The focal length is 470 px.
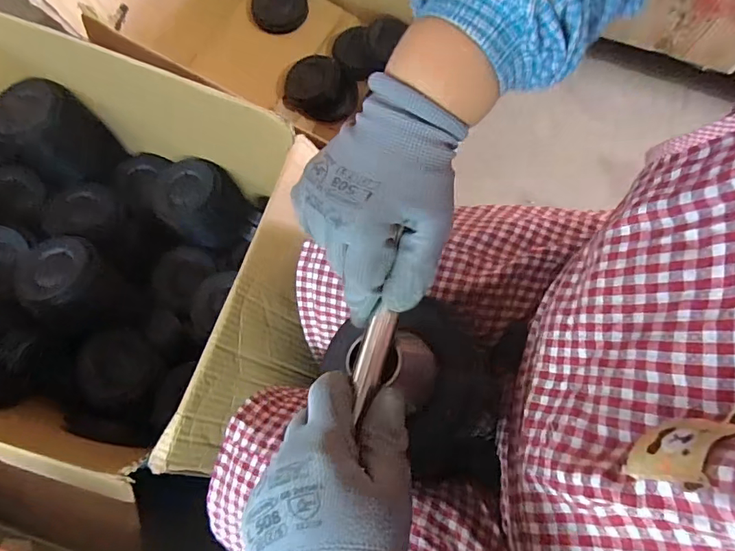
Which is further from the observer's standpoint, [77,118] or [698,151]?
[77,118]

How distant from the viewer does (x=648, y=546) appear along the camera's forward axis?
0.200 m

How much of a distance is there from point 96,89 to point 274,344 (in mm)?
515

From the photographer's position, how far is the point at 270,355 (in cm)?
58.2

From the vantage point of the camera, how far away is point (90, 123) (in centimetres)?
84.4

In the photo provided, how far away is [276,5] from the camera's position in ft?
3.339

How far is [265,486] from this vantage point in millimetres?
243

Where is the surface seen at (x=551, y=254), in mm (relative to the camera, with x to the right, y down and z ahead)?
(157, -18, 403)

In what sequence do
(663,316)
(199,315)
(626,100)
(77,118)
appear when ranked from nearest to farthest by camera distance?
1. (663,316)
2. (199,315)
3. (77,118)
4. (626,100)

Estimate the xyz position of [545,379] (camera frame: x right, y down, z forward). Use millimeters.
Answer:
(105, 61, 279)

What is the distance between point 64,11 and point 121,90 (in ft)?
0.642

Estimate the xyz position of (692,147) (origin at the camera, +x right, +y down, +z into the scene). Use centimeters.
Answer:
(16.3, -6.4, 23.6)

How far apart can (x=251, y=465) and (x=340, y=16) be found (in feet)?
3.417

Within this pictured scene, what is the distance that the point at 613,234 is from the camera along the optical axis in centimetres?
25.9

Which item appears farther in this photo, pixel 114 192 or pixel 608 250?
pixel 114 192

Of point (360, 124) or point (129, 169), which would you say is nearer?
point (360, 124)

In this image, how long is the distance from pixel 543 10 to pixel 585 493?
0.766 ft

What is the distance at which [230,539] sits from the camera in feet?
1.246

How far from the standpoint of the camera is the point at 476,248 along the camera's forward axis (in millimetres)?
417

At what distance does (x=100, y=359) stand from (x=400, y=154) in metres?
0.675

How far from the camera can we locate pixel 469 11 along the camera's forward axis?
0.249 m

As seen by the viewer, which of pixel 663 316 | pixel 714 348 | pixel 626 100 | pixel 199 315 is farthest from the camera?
pixel 626 100

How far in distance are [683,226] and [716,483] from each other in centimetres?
11.7
